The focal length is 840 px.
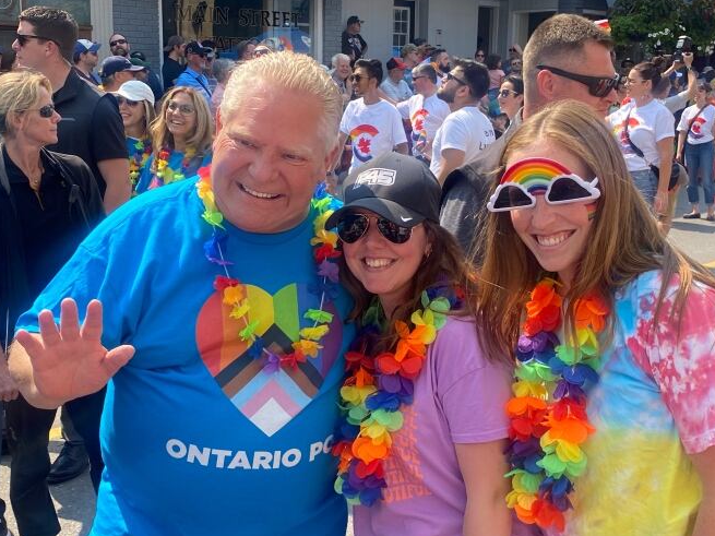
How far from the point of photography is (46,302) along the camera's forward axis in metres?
1.80

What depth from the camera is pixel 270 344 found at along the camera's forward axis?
187 cm

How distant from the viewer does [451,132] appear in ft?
21.5

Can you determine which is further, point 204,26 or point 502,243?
point 204,26

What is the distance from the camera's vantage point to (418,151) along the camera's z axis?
31.1ft

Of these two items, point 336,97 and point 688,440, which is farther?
point 336,97

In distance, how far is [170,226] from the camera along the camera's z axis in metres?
1.91

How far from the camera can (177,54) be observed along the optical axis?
1264cm

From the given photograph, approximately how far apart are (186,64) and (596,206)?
11.7 m

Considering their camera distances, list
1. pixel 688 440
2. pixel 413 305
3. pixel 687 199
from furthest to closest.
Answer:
1. pixel 687 199
2. pixel 413 305
3. pixel 688 440

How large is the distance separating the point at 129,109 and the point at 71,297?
15.7 feet

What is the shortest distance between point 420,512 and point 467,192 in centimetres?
115

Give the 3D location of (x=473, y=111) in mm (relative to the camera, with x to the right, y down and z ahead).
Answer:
(930, -1256, 6772)

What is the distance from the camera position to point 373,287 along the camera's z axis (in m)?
1.91

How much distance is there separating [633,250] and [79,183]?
8.25 ft

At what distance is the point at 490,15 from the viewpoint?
870 inches

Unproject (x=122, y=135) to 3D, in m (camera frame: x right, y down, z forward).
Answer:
(-1.17, -0.66, 4.14)

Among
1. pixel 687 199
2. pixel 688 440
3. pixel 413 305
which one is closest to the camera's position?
pixel 688 440

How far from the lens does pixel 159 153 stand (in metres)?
5.51

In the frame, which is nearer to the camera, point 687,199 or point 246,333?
point 246,333

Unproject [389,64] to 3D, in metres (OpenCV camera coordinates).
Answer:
(0.53, -3.42, 14.15)

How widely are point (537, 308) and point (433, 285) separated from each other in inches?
9.3

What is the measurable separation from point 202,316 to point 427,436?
554mm
